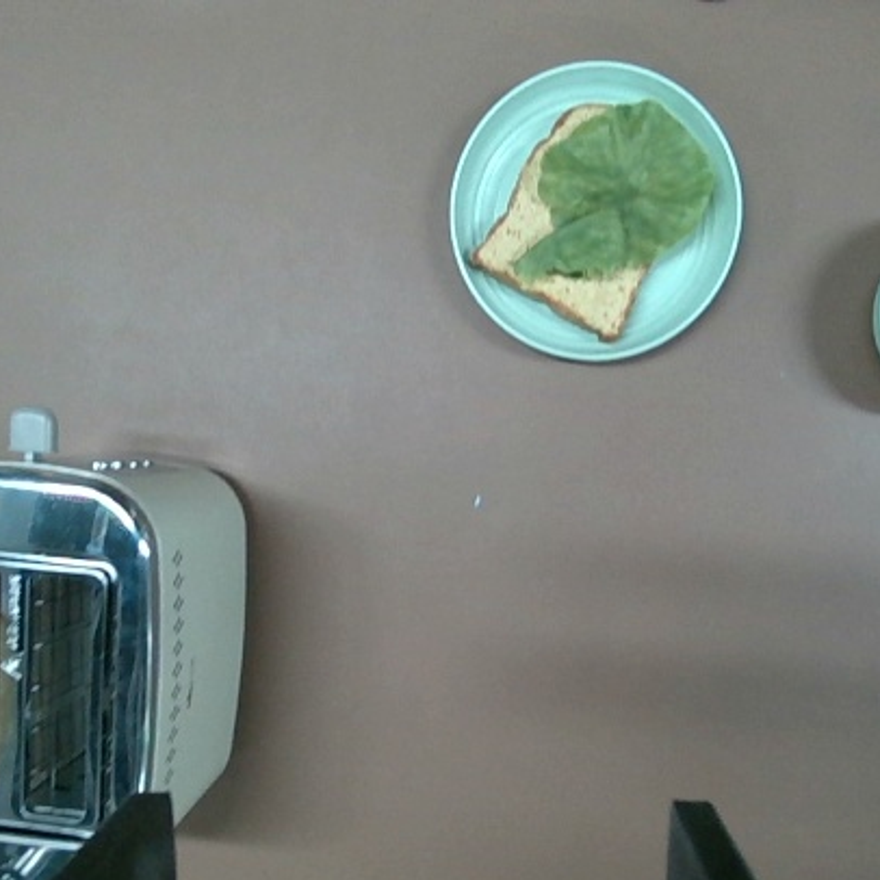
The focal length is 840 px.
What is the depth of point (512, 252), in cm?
57.4
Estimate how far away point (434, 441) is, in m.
0.616
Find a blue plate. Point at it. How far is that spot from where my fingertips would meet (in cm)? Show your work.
Where the fingertips would meet: at (422, 847), depth ≈ 16.4 cm
Blue plate: at (688, 276), depth ≈ 58.6 cm
Ahead = object depth - fingertip depth = 58.6 - 16.4 = 42.2 cm
Right of the fingertips ≈ 15.9 cm
Down from the fingertips ≈ -23.9 cm
Distance = √(ahead² + right² + down²) = √(42.2² + 15.9² + (-23.9)²) = 51.0 cm
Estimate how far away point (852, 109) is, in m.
0.582
